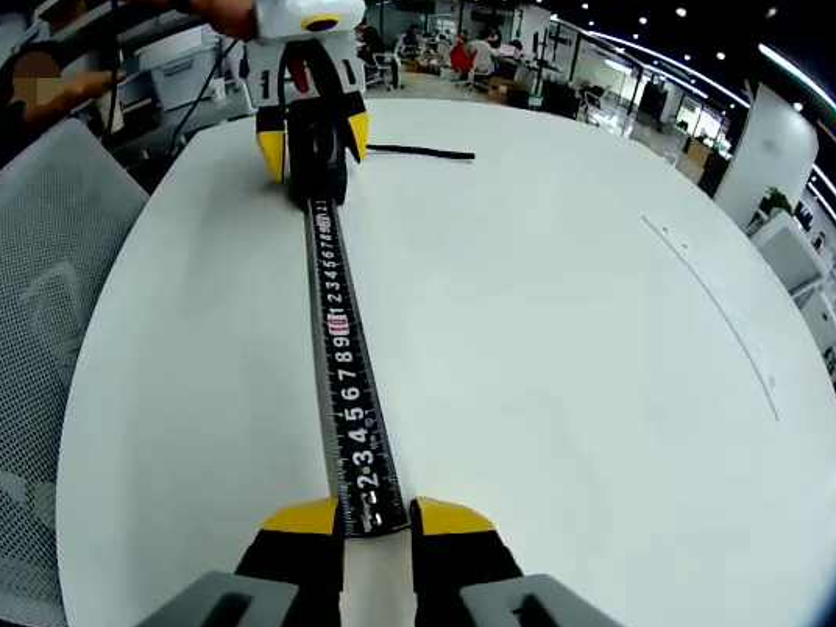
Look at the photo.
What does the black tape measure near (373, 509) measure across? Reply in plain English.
I'd put it at 2.6 centimetres.
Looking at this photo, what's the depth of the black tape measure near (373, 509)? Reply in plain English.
Estimated at 11.6 centimetres.
